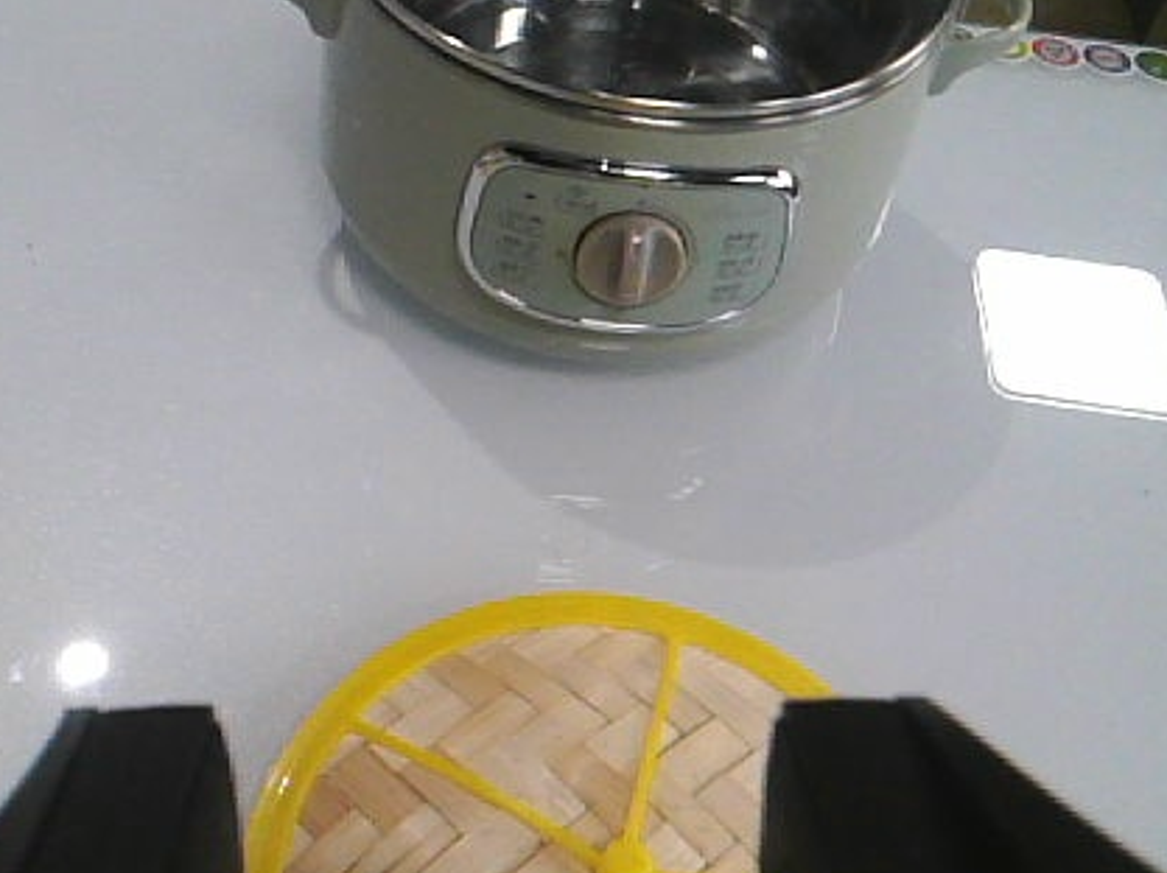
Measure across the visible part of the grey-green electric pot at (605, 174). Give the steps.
Real size ~ 24.8 cm
Edges: (326, 76), (955, 76)
Apparent size = 955 - 326 = 629 px
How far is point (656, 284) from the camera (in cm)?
49.8
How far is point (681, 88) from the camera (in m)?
0.60
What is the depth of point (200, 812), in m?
0.10
